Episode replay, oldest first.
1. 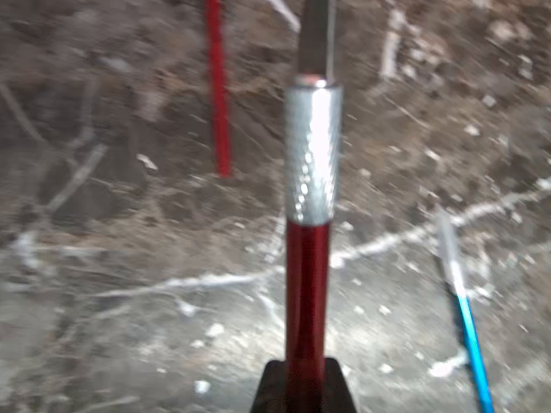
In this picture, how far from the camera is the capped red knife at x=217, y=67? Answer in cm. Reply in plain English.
20.3 cm or so.
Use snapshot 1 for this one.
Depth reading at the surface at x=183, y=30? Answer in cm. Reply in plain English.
20.4 cm, roughly.
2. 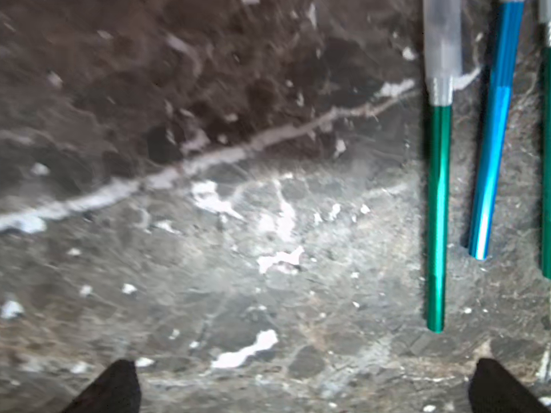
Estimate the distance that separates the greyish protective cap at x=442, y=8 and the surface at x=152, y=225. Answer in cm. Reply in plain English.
It comes to 12.9 cm.
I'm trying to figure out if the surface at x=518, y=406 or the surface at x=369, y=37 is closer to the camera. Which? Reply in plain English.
the surface at x=518, y=406
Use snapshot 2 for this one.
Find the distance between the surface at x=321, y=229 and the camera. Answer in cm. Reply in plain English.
15.8 cm.
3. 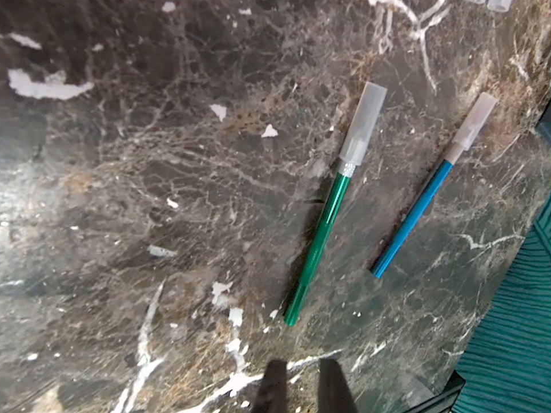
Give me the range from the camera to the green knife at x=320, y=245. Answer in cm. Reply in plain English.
The camera is 22.2 cm from the green knife at x=320, y=245.
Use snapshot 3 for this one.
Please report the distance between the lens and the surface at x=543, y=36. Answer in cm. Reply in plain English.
28.5 cm or so.
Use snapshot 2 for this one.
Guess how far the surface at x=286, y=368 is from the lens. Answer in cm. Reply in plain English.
Somewhere near 18.1 cm.
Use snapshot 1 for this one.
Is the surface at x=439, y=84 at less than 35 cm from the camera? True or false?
True
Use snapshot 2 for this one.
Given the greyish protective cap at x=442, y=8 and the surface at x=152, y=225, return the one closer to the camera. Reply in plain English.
The greyish protective cap at x=442, y=8 sits closer.
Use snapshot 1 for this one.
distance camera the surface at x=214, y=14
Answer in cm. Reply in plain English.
Its depth is about 19.9 cm.
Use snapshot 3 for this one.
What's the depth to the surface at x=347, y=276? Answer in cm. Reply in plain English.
Approximately 27.0 cm.
